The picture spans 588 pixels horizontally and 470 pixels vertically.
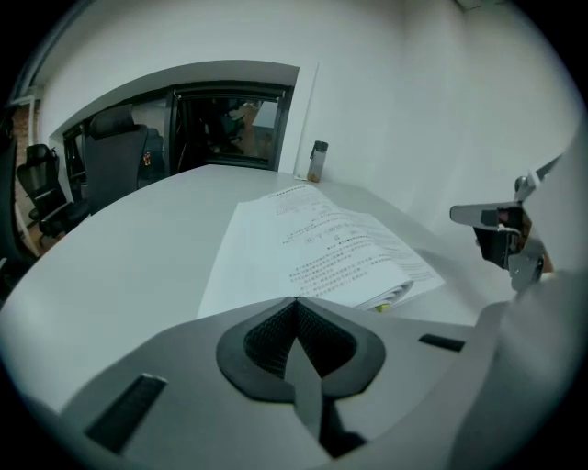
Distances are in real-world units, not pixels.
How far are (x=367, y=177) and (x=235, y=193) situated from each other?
84.8cm

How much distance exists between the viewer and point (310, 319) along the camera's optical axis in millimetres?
85

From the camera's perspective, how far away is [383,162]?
2.304 feet

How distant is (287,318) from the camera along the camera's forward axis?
89 mm

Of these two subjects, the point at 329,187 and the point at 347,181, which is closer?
the point at 329,187

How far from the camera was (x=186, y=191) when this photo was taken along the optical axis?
29.6 cm

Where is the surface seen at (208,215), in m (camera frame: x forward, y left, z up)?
(0.220, 0.150, 0.031)

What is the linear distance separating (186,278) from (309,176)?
0.678 m

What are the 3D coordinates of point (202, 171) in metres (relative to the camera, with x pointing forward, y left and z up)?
(0.518, 0.400, 0.273)

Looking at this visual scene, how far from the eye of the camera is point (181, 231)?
169 millimetres

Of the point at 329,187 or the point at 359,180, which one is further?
the point at 359,180

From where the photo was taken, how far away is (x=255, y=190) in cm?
38.0

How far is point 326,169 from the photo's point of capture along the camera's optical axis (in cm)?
79.1

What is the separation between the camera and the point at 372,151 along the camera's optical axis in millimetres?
734

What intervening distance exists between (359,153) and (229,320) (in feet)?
3.192

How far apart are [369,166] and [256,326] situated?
1.006 metres

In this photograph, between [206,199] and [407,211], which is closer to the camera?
[206,199]
